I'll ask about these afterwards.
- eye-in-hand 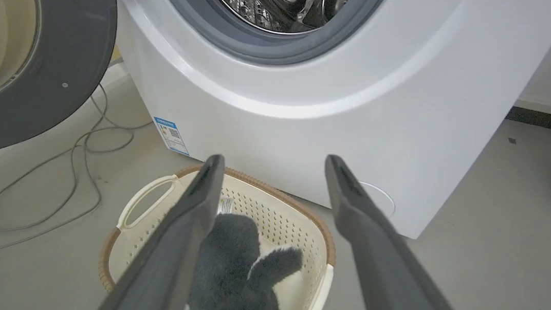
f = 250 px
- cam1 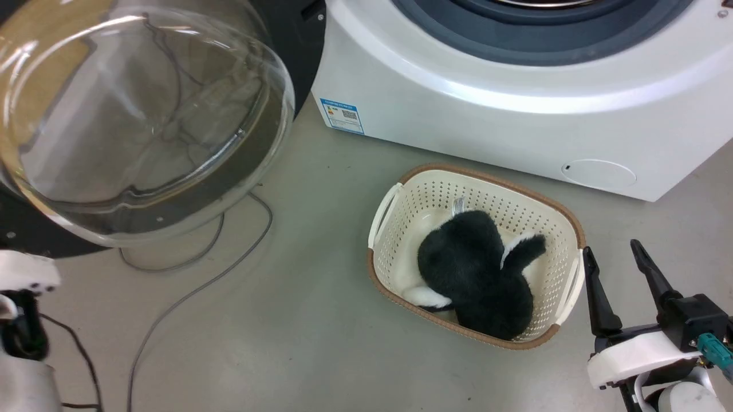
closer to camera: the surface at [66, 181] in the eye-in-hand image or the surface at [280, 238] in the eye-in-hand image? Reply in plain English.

In the depth comparison of the surface at [66, 181] in the eye-in-hand image and the surface at [280, 238] in the eye-in-hand image, the closer one is the surface at [280, 238] in the eye-in-hand image.

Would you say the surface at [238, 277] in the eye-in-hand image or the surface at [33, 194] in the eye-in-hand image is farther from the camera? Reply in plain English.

Of the two, the surface at [238, 277] in the eye-in-hand image and the surface at [33, 194] in the eye-in-hand image, the farther is the surface at [33, 194] in the eye-in-hand image.

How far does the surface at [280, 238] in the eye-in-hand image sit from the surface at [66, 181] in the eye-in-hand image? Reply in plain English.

Going straight from the surface at [66, 181] in the eye-in-hand image to the surface at [280, 238] in the eye-in-hand image covers 620 mm.

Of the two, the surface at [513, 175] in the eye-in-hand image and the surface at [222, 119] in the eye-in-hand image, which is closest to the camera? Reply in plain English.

Between the surface at [222, 119] in the eye-in-hand image and the surface at [513, 175] in the eye-in-hand image, the nearer to the camera turns out to be the surface at [222, 119] in the eye-in-hand image.

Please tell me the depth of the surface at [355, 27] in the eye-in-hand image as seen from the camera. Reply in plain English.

From the lens, the surface at [355, 27] in the eye-in-hand image is about 285 mm away.

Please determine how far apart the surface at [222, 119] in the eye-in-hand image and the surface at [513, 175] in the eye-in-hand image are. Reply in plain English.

Measured point to point, the surface at [222, 119] in the eye-in-hand image and the surface at [513, 175] in the eye-in-hand image are 675 mm apart.

